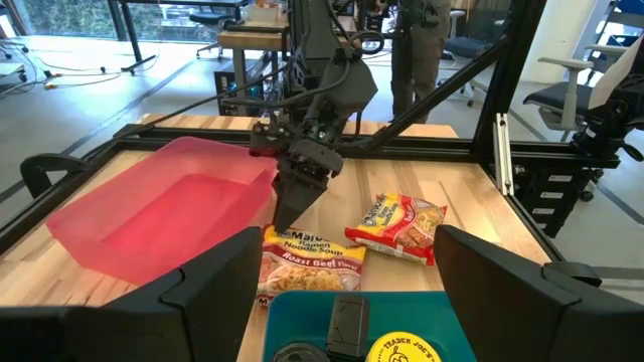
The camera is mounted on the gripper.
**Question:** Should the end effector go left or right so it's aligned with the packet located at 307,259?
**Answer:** Confirmed: left.

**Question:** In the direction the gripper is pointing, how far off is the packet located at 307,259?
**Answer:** 21.6 cm or so.

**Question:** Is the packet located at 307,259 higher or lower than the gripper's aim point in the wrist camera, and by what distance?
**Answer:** A correction of 14.8 cm down.

